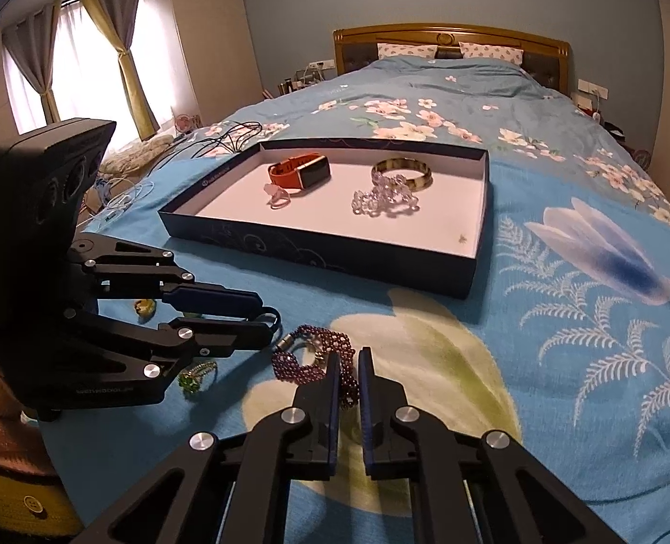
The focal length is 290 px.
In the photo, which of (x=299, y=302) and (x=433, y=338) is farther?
(x=299, y=302)

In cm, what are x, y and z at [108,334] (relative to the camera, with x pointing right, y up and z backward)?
(-10.0, -2.5, -9.9)

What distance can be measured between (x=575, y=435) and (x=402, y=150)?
30.5 centimetres

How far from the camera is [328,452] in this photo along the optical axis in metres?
0.07

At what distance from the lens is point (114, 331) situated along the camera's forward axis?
0.10 metres

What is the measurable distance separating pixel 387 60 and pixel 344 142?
1.85 metres

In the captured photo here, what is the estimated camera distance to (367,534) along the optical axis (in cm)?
8.3

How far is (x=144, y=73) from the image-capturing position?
171.6 cm

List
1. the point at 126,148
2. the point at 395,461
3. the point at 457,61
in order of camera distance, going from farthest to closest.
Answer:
the point at 126,148, the point at 457,61, the point at 395,461

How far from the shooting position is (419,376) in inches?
5.30

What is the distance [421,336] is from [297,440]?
98 mm

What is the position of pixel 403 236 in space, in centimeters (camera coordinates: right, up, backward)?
(5.2, 2.7, -21.7)

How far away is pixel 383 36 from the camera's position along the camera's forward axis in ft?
5.47

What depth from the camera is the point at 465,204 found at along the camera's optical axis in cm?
23.9

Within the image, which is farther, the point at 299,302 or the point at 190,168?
the point at 190,168

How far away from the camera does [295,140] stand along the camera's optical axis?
0.36m

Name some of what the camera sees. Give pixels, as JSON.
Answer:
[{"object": "purple bead bracelet", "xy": [318, 360]}]

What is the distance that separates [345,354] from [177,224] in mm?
219
